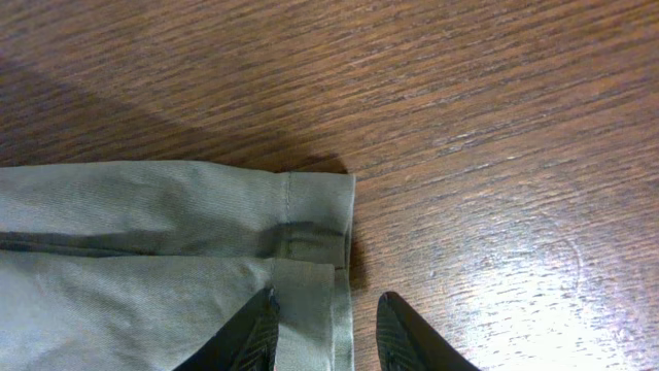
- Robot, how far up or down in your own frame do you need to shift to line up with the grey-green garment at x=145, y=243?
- 10 millimetres up relative to the gripper axis.
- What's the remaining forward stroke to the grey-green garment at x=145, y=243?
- About 16 millimetres.
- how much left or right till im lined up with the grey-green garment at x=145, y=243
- My estimate is 58 millimetres left.
